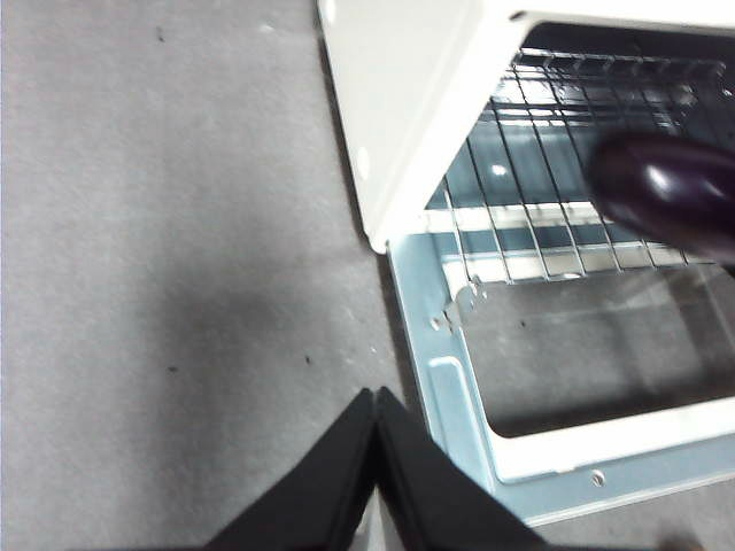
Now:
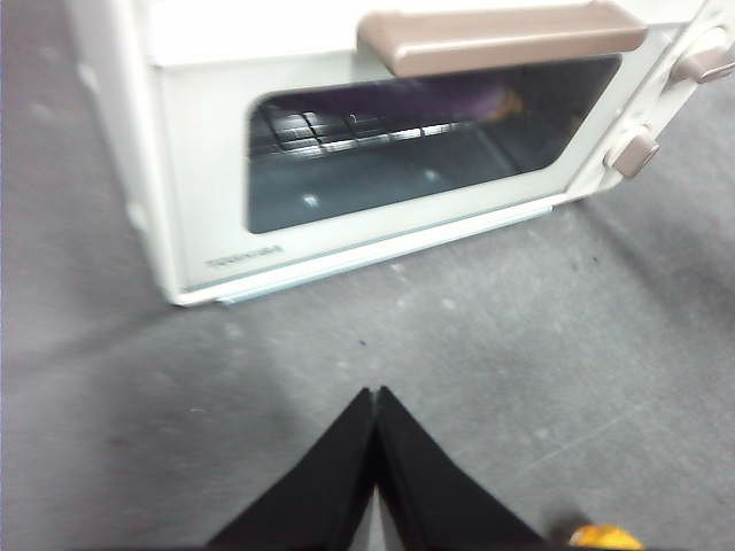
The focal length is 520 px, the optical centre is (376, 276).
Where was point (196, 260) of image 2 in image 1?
[412, 222]
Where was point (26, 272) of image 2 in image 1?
[248, 190]
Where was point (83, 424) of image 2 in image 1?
[285, 338]
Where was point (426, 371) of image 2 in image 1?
[578, 367]
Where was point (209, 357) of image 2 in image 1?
[390, 305]
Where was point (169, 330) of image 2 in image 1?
[359, 271]
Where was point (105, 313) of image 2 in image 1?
[309, 243]
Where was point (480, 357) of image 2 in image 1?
[631, 367]
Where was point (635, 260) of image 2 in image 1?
out of view
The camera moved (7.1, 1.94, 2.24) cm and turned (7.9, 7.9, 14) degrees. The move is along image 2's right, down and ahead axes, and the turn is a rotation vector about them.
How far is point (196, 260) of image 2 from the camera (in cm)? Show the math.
In image 1: (412, 222)
Lens distortion: small
With the camera's turn undone = (412, 222) rotated by (-7.9, -7.9, -14) degrees = (335, 295)
Disparity in x = 335 − 196 = 139 px
Pixels from centre = 335 − 376 = -41 px
Depth = (focal length × move right − pixels from centre × move ahead) ÷ disparity = (520 × 7.1 − (-41) × 2.24) ÷ 139 = (3692 − (-91.84)) ÷ 139 = 3783.84 ÷ 139 = 27.2 cm
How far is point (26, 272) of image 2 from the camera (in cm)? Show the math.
In image 1: (248, 190)
Lens distortion: small
With the camera's turn undone = (248, 190) rotated by (-7.9, -7.9, -14) degrees = (162, 303)
Disparity in x = 162 − 26 = 136 px
Pixels from centre = 162 − 376 = -214 px
Depth = (focal length × move right − pixels from centre × move ahead) ÷ disparity = (520 × 7.1 − (-214) × 2.24) ÷ 136 = (3692 − (-479.36)) ÷ 136 = 4171.36 ÷ 136 = 30.7 cm
